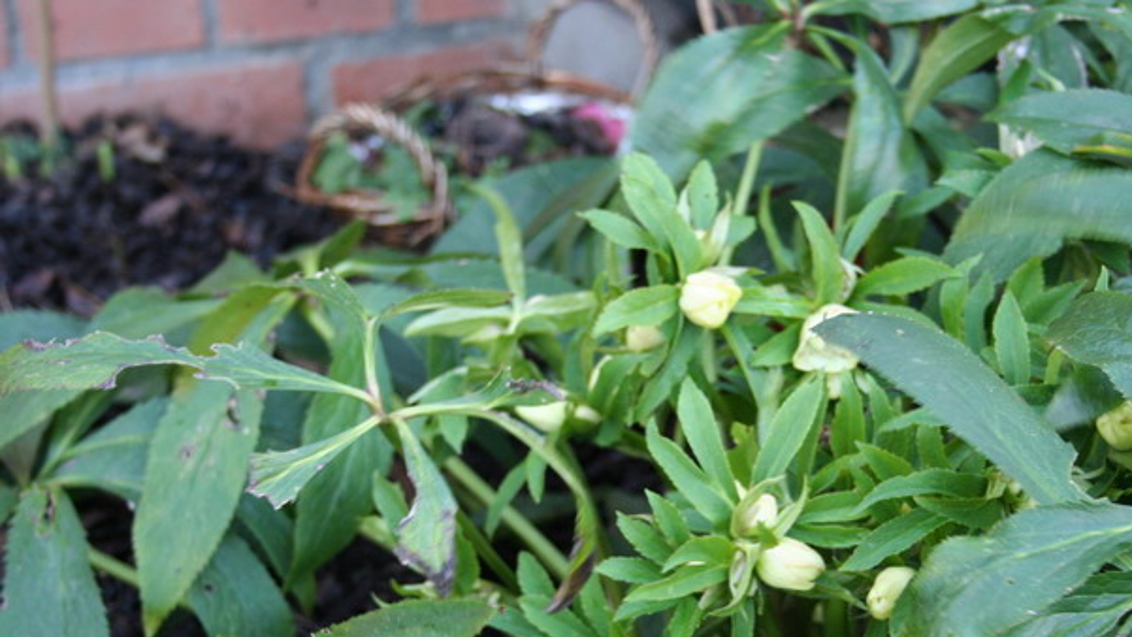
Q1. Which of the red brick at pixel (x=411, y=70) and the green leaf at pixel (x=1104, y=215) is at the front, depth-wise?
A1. the green leaf

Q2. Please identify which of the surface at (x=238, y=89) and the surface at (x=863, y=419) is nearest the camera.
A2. the surface at (x=863, y=419)

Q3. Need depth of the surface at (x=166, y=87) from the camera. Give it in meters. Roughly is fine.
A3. 1.9 meters

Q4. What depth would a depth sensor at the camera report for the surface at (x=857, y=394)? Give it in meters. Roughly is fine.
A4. 1.0 meters

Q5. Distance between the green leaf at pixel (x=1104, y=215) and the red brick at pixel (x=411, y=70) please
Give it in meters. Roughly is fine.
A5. 1.1 meters

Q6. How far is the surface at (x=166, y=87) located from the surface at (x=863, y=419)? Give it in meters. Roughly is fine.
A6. 1.2 meters

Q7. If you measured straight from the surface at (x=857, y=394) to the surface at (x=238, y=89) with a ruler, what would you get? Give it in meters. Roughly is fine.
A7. 1.1 meters

